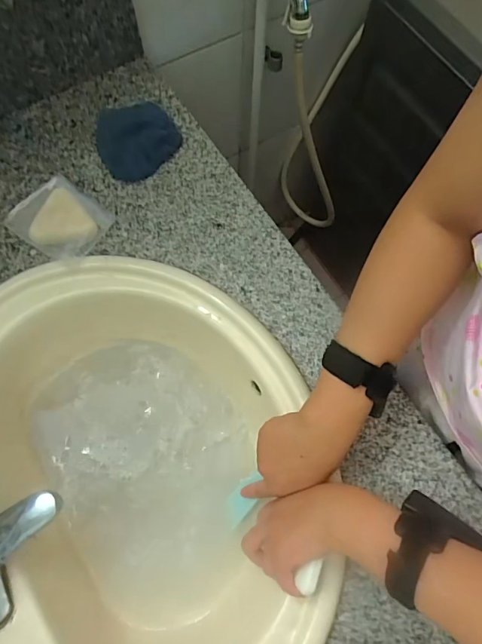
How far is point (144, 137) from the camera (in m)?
0.601
